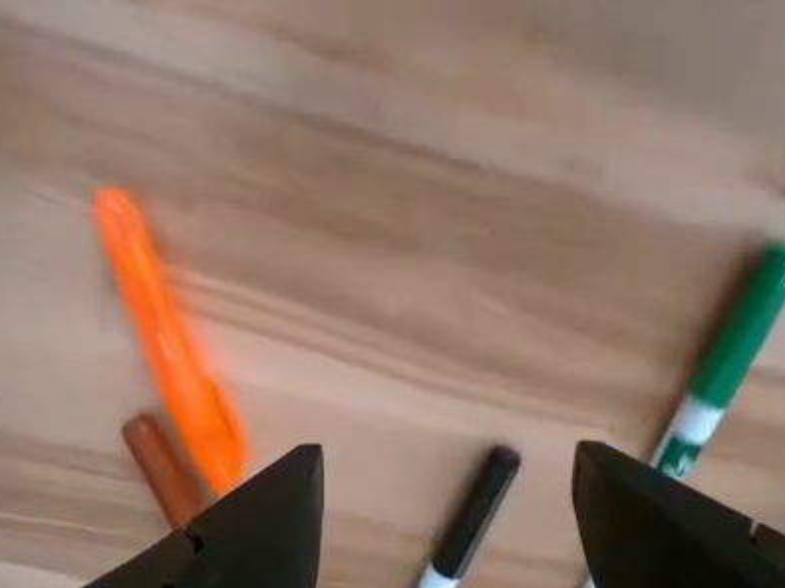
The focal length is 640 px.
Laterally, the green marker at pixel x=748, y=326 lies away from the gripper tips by 84mm right.
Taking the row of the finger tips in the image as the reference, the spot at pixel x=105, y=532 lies below it.
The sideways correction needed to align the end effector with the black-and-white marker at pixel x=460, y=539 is 9mm right.
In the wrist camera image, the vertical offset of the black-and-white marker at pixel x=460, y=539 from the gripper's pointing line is 69mm down.
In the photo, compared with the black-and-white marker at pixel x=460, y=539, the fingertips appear higher.
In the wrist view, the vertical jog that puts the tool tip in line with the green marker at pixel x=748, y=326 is 3mm up.
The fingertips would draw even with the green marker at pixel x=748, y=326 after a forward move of 69mm.
